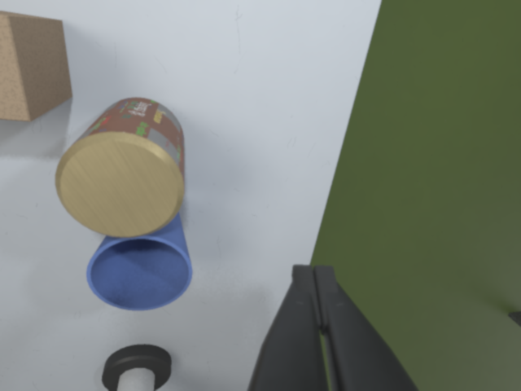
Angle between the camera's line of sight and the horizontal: 58°
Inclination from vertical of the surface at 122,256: 8°
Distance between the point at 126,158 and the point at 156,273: 15.1 cm
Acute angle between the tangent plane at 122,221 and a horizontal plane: 0°
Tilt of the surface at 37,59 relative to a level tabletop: 90°
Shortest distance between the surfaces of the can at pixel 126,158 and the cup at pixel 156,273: 0.9 cm
